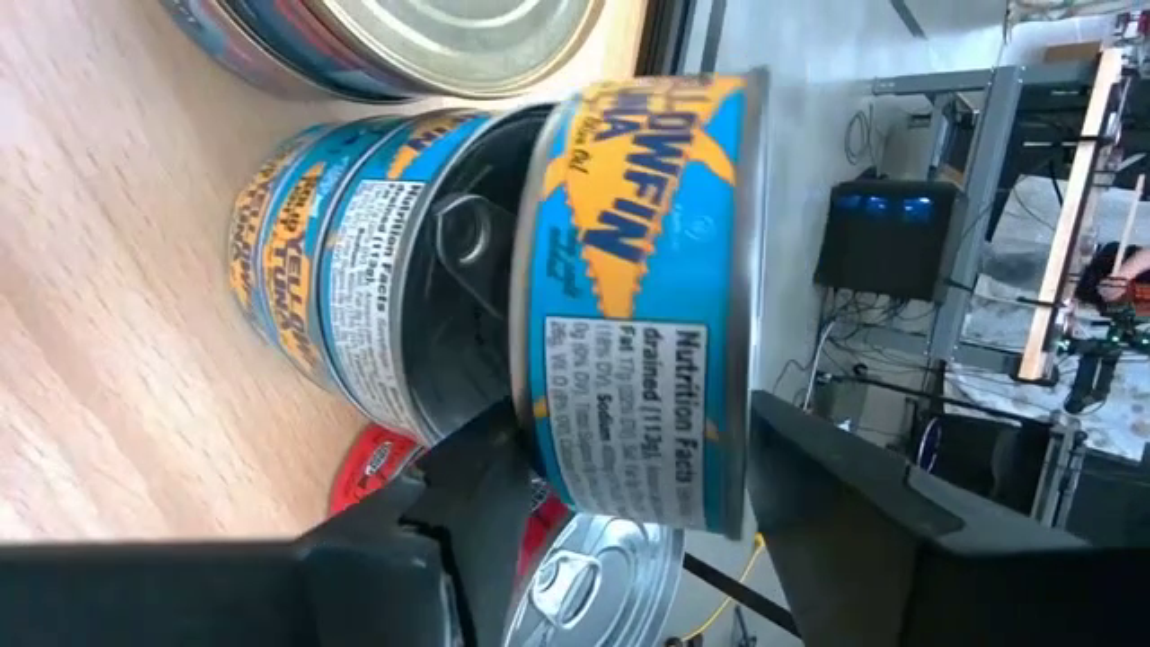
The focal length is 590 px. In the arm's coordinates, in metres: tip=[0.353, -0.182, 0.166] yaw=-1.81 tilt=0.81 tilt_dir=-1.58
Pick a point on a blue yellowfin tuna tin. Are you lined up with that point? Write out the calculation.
Blue yellowfin tuna tin: pixel (636, 275)
Where the gripper would land, going straight down: (334, 323)
Error right in the picture ≈ -0.015 m, after correcting for the viewing angle (in raw pixels, the point is right of the landing spot)
Error up in the picture ≈ 0.029 m
Picture right, in the arm's axes = (cos(yaw), sin(yaw)) = (cos(-1.81), sin(-1.81)) = (-0.237, -0.972)
Picture up, in the arm's axes = (-sin(yaw), cos(yaw)) = (0.972, -0.237)
Move = error right × picture right + error up × picture up = -0.015 × (-0.237, -0.972) + 0.029 × (0.972, -0.237) = (0.032, 0.008) m
Goal = tip + move = (0.353, -0.182) + (0.032, 0.008) = (0.385, -0.174) m
Distance to move = √(0.032² + 0.008²) = 0.033 m
Lined up (within 0.02 m)? 0.033 ≥ 0.02, so no
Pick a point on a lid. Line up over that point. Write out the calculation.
Lid: pixel (597, 595)
Where the gripper would land, going straight down: (334, 323)
Error right in the picture ≈ 0.032 m
Error up in the picture ≈ -0.072 m
Picture right, in the arm's axes = (cos(yaw), sin(yaw)) = (cos(-1.81), sin(-1.81)) = (-0.237, -0.972)
Picture up, in the arm's axes = (-sin(yaw), cos(yaw)) = (0.972, -0.237)
Move = error right × picture right + error up × picture up = 0.032 × (-0.237, -0.972) + (-0.072) × (0.972, -0.237) = (-0.078, -0.014) m
Goal = tip + move = (0.353, -0.182) + (-0.078, -0.014) = (0.275, -0.196) m
Distance to move = √((-0.078)² + (-0.014)²) = 0.079 m
Lined up already (within 0.02 m)? 0.079 ≥ 0.02, so no
